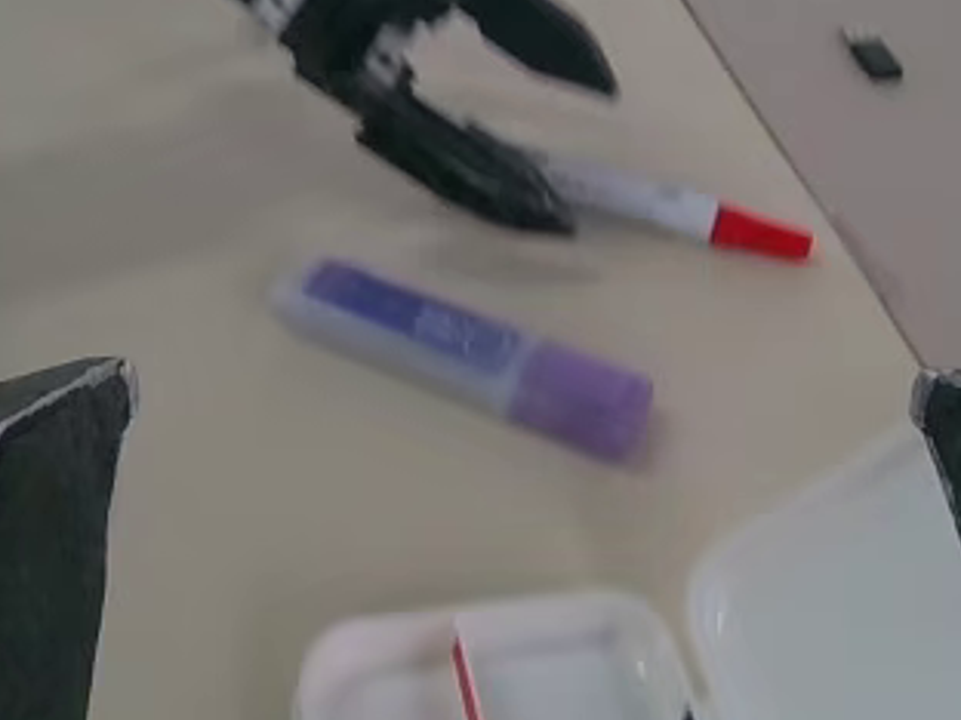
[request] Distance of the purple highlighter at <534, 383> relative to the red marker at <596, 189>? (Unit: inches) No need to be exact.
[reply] 4
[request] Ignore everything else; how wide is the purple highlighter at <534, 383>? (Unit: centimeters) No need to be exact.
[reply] 2
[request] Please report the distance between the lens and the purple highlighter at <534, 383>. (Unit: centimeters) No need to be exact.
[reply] 33
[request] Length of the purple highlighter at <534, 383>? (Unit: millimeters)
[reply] 109
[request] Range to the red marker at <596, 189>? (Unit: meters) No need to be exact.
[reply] 0.40
